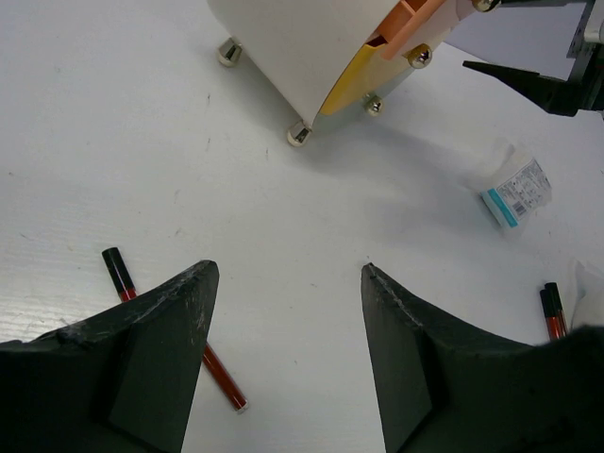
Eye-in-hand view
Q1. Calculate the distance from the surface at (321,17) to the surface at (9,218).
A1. Looks like 28.7 cm.

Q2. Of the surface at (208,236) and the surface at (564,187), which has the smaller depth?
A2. The surface at (208,236) is closer to the camera.

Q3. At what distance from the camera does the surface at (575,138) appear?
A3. Somewhere near 69.9 cm.

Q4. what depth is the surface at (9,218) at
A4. I'd estimate 29.0 cm.

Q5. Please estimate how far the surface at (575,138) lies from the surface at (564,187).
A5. approx 14.6 cm

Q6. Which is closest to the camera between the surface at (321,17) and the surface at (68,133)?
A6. It looks like the surface at (321,17) is nearer.

